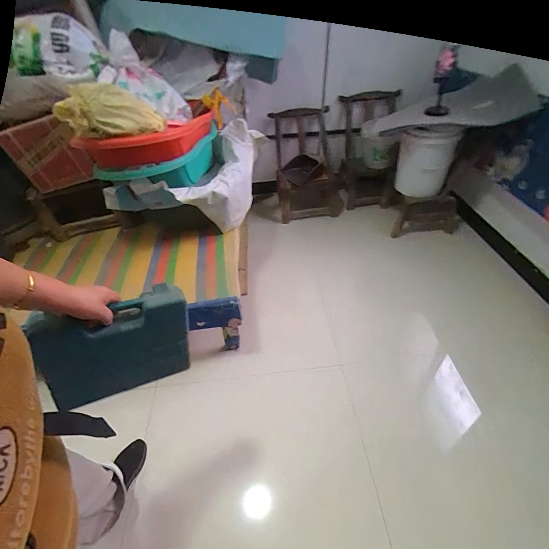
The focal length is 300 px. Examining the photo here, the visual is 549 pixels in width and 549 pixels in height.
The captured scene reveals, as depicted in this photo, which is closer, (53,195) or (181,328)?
(181,328)

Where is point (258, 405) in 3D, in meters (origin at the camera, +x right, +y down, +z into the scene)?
(-0.069, 0.555, 1.271)

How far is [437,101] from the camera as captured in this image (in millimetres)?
1974

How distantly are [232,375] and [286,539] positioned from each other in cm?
59.1

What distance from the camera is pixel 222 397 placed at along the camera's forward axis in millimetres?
1279

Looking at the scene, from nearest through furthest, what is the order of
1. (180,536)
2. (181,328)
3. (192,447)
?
(181,328), (180,536), (192,447)

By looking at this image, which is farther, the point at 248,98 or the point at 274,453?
the point at 248,98

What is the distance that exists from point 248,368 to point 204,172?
2.864 ft

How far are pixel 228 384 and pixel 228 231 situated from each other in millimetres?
677

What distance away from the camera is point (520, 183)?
1.56 m

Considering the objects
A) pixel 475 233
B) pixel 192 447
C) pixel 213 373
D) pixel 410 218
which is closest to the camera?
pixel 192 447

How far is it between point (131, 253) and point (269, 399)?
39.80 inches

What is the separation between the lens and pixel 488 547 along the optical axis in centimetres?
126.1

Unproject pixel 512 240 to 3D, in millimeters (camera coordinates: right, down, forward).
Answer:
(1249, -179, 1566)

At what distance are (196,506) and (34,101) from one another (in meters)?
1.57

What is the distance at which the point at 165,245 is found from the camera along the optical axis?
1489mm

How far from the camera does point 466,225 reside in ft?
6.49

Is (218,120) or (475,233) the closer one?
(218,120)

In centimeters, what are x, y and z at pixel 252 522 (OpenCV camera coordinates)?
(-7.8, 86.8, 104.6)

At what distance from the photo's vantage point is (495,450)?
1595mm

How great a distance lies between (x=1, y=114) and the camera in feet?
3.87

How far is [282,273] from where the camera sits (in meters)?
1.93

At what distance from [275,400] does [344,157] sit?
1.70 meters
